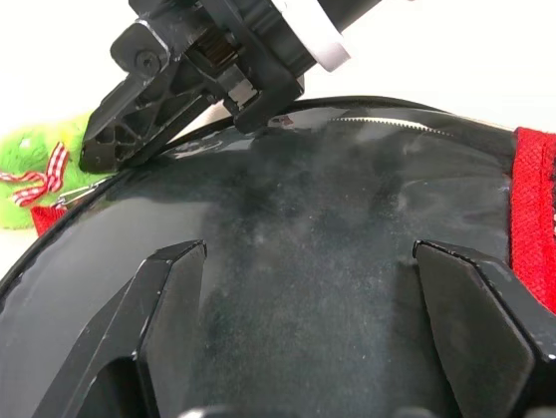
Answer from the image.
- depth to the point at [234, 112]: 15.1 cm.
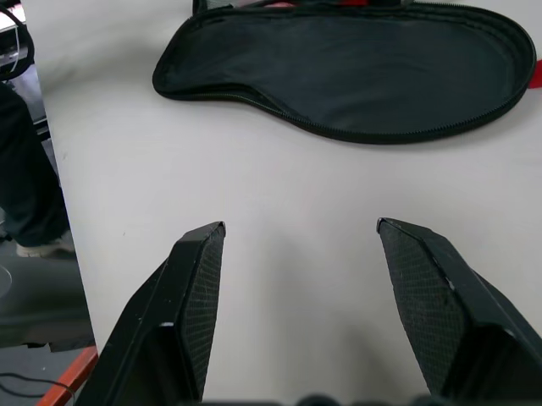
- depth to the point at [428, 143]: 19.3 cm.
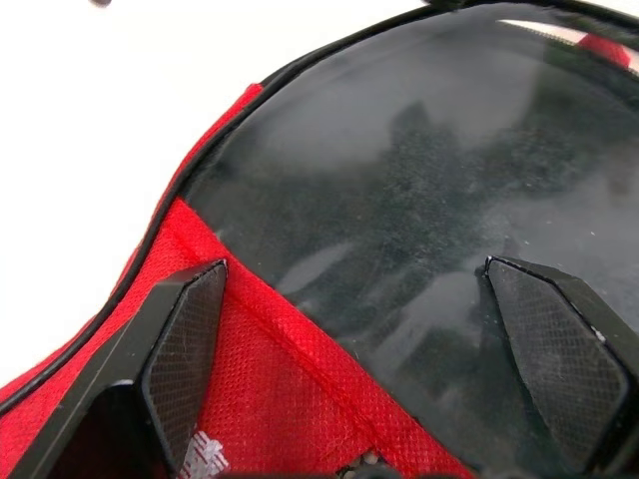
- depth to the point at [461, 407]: 8.9 cm.
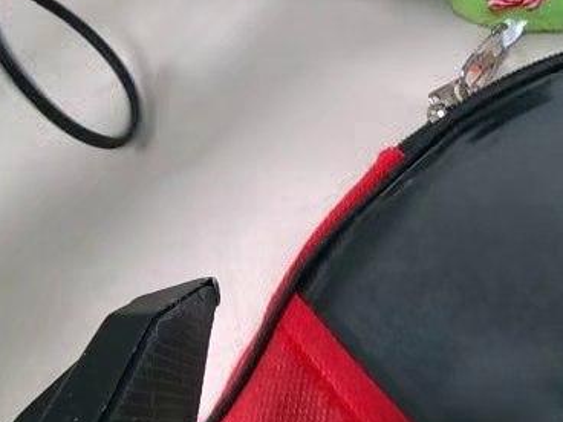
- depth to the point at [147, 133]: 26.0 cm.
